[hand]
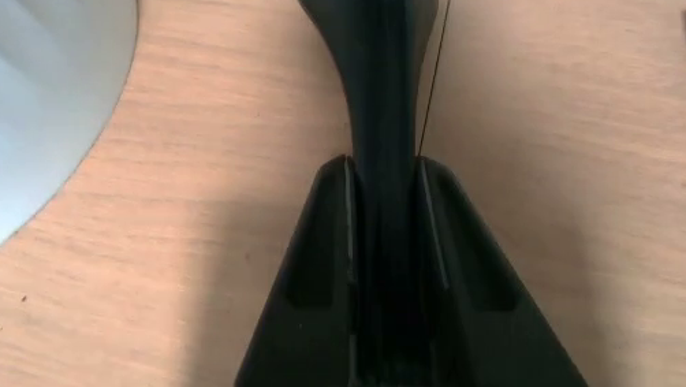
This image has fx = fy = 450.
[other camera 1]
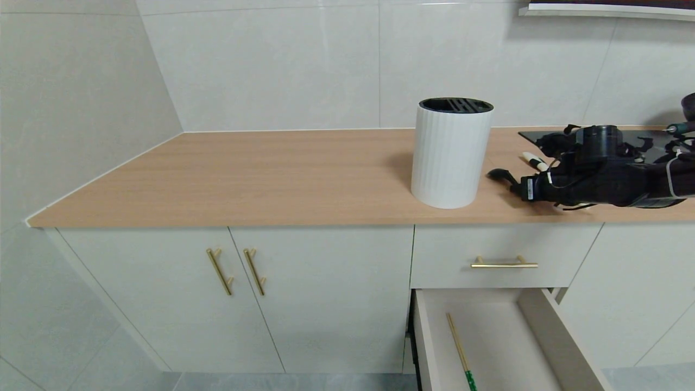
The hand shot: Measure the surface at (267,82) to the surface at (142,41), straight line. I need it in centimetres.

5.2 cm

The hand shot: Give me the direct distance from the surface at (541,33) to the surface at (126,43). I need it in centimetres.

14.8 cm

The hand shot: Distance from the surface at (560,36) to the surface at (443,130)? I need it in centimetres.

5.2 cm

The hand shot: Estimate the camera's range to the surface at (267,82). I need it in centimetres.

15.6 cm

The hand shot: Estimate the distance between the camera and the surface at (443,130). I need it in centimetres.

14.8 cm

